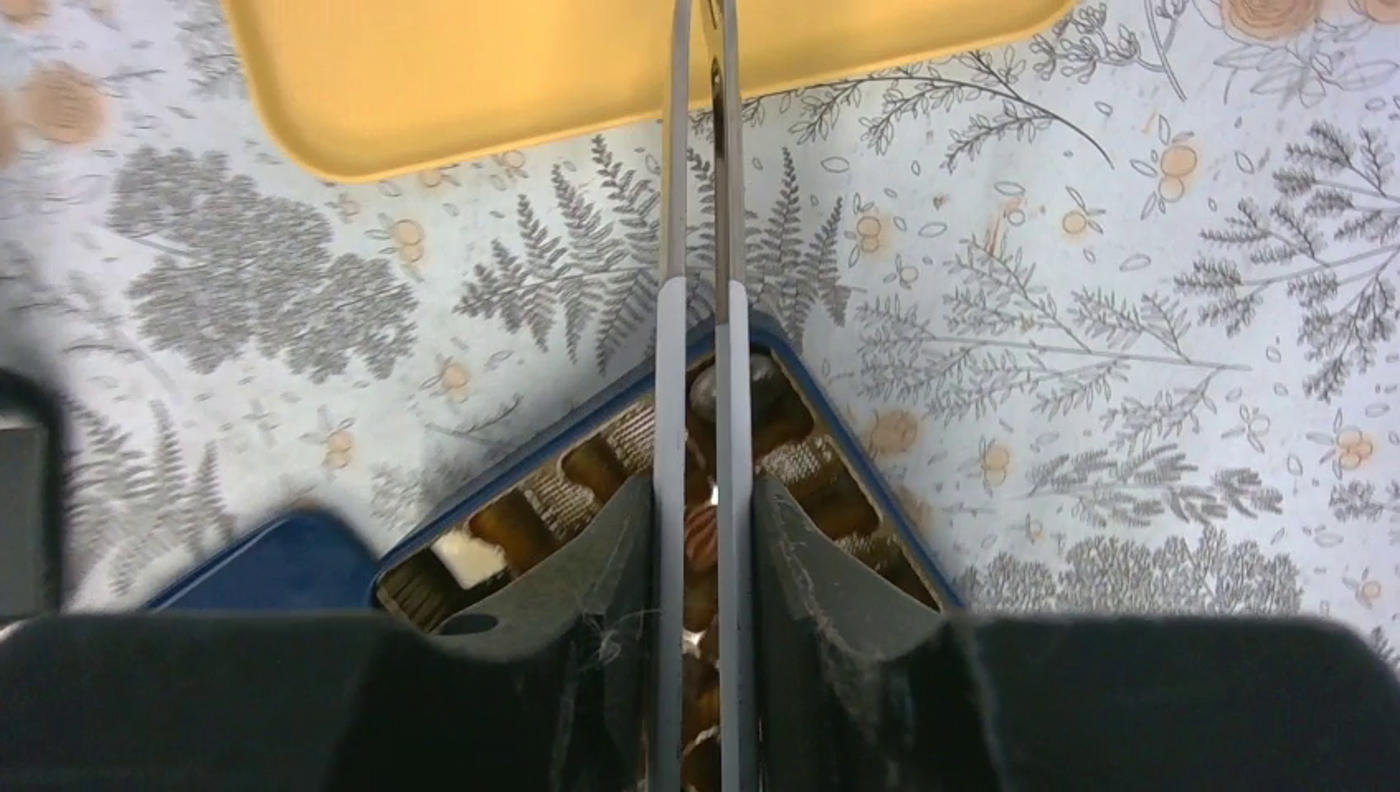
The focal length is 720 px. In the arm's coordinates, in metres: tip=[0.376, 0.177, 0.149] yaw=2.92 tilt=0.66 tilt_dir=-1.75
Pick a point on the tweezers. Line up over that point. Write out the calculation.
Tweezers: at (732, 532)
Where the gripper would land: (719, 371)
Offset right in the image ≈ 0.006 m
Offset up in the image ≈ 0.001 m
Image right, in the arm's axes = (cos(yaw), sin(yaw)) = (cos(2.92), sin(2.92)) = (-0.976, 0.220)
Image up, in the arm's axes = (-sin(yaw), cos(yaw)) = (-0.220, -0.976)
Move = offset right · image right + offset up · image up = 0.006 · (-0.976, 0.220) + 0.001 · (-0.220, -0.976) = (-0.006, 0.000) m
Target = tip + move = (0.376, 0.177) + (-0.006, 0.000) = (0.370, 0.177) m
Length of the move = √((-0.006)² + 0.000²) = 0.006 m
Lined up to begin with (within 0.02 m)? 0.006 < 0.02, so yes
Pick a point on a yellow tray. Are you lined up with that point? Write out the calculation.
Yellow tray: at (405, 86)
Where the gripper would land: (719, 371)
Offset right in the image ≈ -0.118 m
Offset up in the image ≈ 0.111 m
Image right, in the arm's axes = (cos(yaw), sin(yaw)) = (cos(2.92), sin(2.92)) = (-0.976, 0.220)
Image up, in the arm's axes = (-sin(yaw), cos(yaw)) = (-0.220, -0.976)
Move = offset right · image right + offset up · image up = -0.118 · (-0.976, 0.220) + 0.111 · (-0.220, -0.976) = (0.091, -0.134) m
Target = tip + move = (0.376, 0.177) + (0.091, -0.134) = (0.467, 0.043) m
Length of the move = √(0.091² + (-0.134)²) = 0.162 m
Lined up (within 0.02 m)? 0.162 ≥ 0.02, so no
